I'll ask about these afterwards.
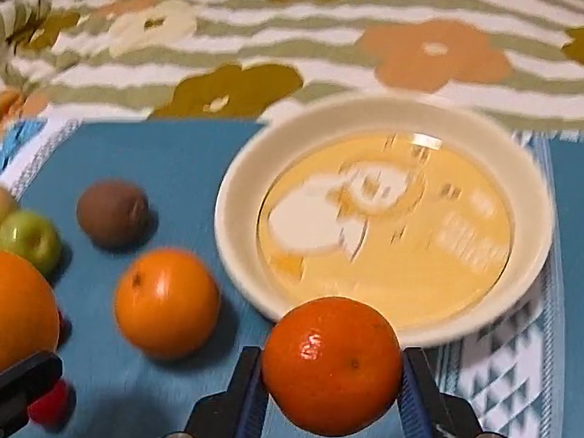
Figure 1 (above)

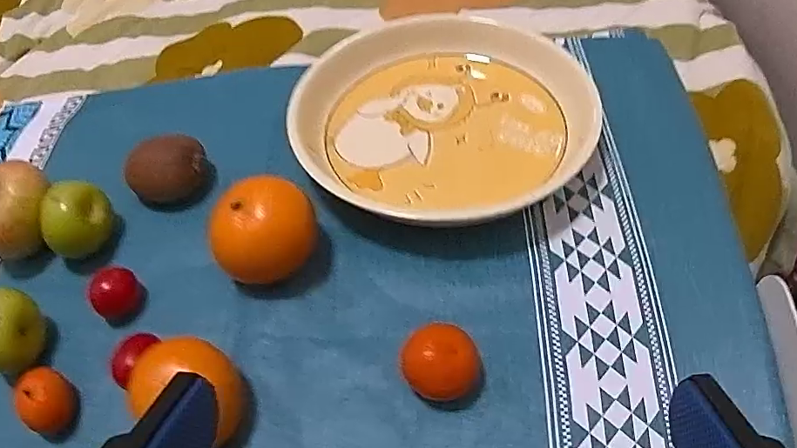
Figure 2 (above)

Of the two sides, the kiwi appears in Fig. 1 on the left.
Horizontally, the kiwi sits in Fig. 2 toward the left.
